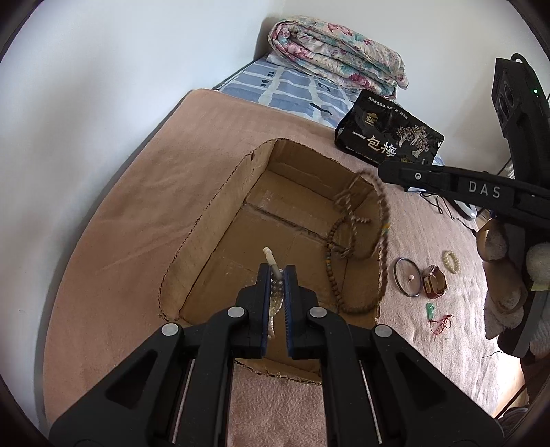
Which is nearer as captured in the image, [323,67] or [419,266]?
[419,266]

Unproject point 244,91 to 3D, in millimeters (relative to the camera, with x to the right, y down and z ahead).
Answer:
(-88, -354, 522)

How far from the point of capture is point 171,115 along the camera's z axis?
1.109ft

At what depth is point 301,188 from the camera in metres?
0.314

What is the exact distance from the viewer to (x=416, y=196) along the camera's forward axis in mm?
431

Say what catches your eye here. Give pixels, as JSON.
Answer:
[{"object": "pearl strand", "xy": [273, 265]}]

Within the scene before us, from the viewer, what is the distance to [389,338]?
0.060m

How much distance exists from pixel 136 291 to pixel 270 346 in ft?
0.472

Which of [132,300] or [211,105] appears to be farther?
[211,105]

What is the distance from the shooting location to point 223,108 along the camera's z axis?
39.5 centimetres

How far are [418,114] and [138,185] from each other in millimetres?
1872

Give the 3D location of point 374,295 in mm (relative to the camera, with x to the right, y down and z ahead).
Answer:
(95, 75, 178)

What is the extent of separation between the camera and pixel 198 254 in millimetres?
184

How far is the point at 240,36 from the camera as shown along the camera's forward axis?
515mm

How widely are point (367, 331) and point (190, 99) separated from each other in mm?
473

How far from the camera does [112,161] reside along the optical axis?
0.233 meters

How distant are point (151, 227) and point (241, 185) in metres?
0.118

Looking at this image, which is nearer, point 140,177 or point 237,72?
point 140,177
